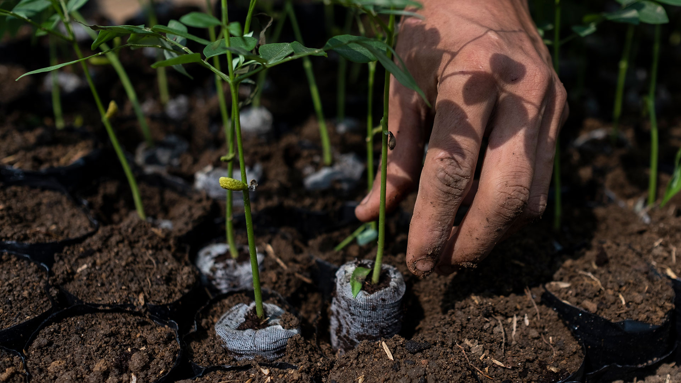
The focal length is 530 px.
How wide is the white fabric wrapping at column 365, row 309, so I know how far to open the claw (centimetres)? around 3.9 centimetres
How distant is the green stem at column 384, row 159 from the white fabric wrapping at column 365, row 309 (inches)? around 2.9 inches
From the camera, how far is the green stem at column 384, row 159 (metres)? around 0.239 metres
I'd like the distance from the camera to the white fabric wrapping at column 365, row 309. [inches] around 10.0 inches
